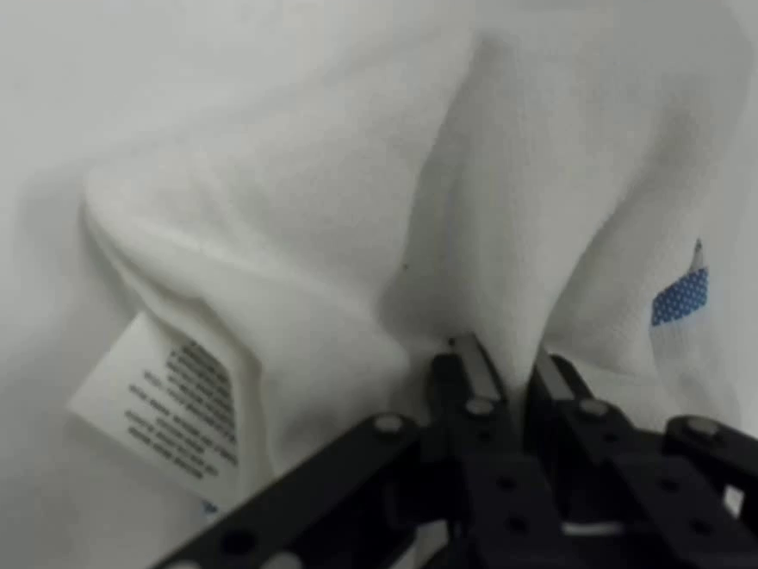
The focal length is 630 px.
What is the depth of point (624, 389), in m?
0.165
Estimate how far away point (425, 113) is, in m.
0.152
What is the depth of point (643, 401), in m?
0.167
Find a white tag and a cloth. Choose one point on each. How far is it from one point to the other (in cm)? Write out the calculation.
White tag: at (155, 395), depth ≈ 16.4 cm
Cloth: at (445, 190), depth ≈ 15.6 cm
Offset in the image plane ≈ 9.1 cm
Depth offset = 16.4 - 15.6 = 0.8 cm
Total distance = √(offset in the image plane² + depth offset²) = √(9.1² + 0.8²) = 9.1 cm
